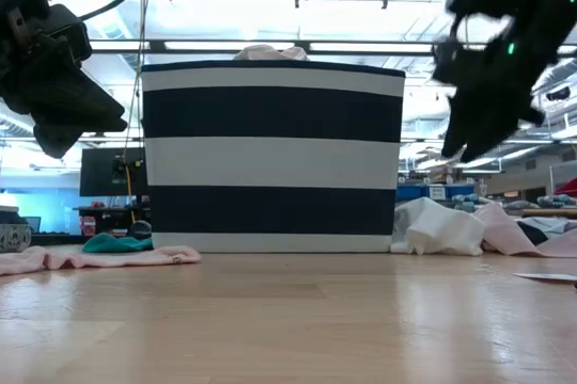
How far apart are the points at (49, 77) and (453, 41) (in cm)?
44.0
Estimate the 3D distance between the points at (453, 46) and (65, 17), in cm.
43.0
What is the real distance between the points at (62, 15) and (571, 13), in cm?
51.2
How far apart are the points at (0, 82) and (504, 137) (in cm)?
54.4
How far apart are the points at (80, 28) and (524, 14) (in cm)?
46.9
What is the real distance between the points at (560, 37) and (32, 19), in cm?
53.3
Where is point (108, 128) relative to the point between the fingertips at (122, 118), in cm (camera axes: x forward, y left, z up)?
0.7, 1.6, -0.8
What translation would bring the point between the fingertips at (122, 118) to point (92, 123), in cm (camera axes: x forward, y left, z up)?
0.5, 3.1, -0.3
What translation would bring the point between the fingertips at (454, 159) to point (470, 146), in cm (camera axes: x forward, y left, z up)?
0.8, -2.5, 1.8
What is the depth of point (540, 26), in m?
0.364
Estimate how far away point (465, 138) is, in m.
0.407
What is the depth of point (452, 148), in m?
0.422
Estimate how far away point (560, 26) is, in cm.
36.0
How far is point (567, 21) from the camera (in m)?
0.359
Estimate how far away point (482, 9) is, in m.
0.378
